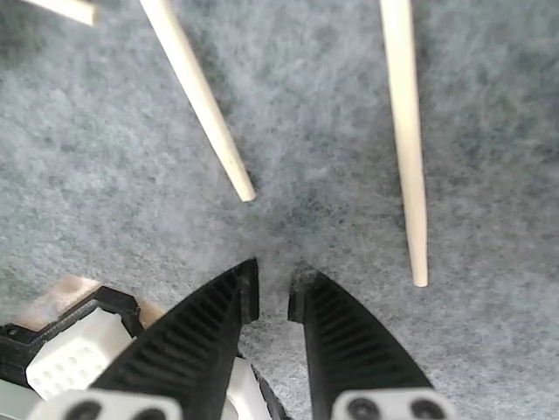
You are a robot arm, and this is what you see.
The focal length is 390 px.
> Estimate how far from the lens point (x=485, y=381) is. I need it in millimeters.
154mm
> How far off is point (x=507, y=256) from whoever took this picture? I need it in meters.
0.118m
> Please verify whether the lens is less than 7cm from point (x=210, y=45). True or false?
False
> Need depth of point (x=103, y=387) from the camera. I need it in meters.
0.079m
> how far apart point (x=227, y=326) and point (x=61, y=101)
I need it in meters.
0.079m
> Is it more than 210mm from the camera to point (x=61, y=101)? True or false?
False
